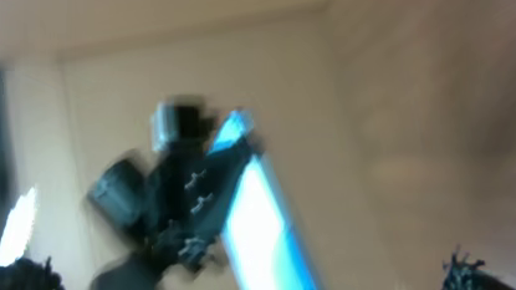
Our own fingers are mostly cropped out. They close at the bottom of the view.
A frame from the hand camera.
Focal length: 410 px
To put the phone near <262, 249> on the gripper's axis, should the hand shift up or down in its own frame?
down
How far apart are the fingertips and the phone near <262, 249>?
~8 inches
